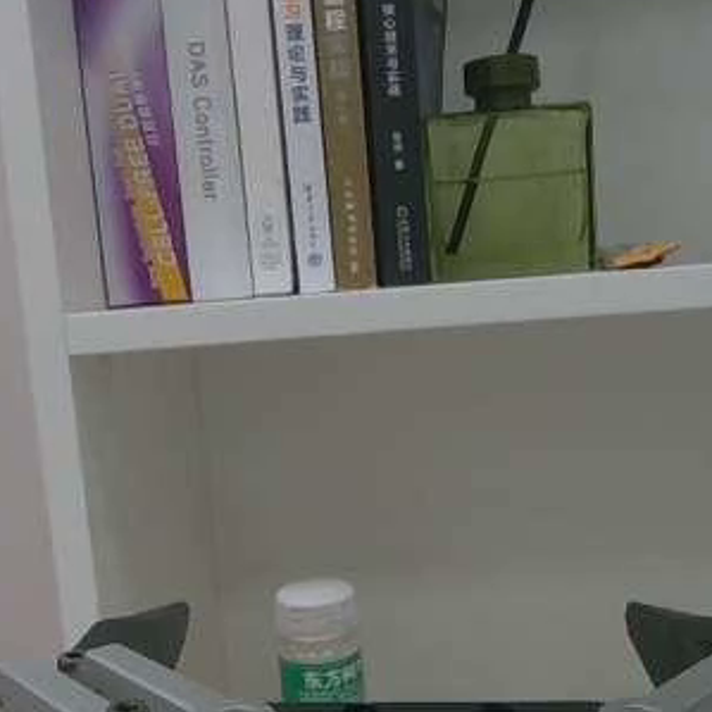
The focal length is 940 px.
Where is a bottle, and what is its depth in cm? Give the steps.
Location: (317, 608)
Edges: (280, 644), (356, 639)
Size in the image = √((356 - 280)² + (644 - 639)²) = 76 px
True size ≈ 3.6 cm
Depth = focal length × true size / size in the image = 940 × 3.6 / 76 = 44.5 cm
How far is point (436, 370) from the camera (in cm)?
64.4
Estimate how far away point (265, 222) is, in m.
0.45
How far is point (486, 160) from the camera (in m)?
0.50
